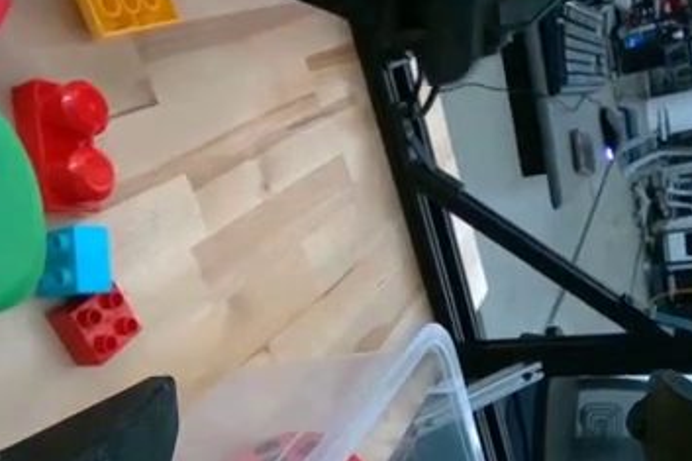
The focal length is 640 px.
- What's the sideways direction that gets the gripper clear of the single-stud blue block at (79, 263)?
- Right.
- Does pushing the gripper 10 cm ahead make its fingertips undershoot the single-stud blue block at (79, 263)?
- Yep.
